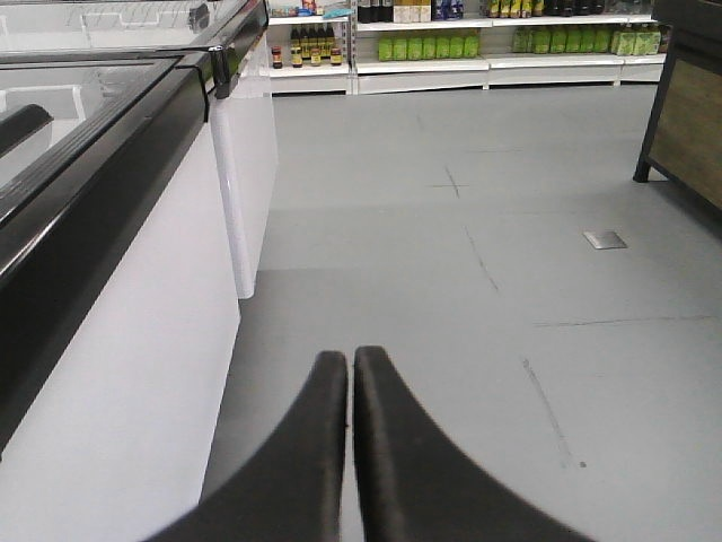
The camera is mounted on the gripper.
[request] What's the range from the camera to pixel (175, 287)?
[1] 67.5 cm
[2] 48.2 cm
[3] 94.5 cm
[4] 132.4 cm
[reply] 1
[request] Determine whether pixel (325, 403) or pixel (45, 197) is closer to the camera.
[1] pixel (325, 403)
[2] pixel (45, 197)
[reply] 1
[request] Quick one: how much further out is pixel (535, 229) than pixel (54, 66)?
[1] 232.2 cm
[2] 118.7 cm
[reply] 2
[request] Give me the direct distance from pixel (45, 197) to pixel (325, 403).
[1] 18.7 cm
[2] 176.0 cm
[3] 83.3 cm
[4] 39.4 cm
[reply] 4
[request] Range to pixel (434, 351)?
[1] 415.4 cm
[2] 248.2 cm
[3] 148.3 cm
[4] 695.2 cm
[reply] 3
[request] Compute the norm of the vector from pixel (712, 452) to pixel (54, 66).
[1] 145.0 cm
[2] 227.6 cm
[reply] 1
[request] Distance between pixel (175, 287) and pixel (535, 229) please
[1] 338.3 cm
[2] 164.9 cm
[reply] 2
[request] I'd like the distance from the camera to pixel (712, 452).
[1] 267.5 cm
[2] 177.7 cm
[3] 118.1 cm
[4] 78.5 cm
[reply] 3
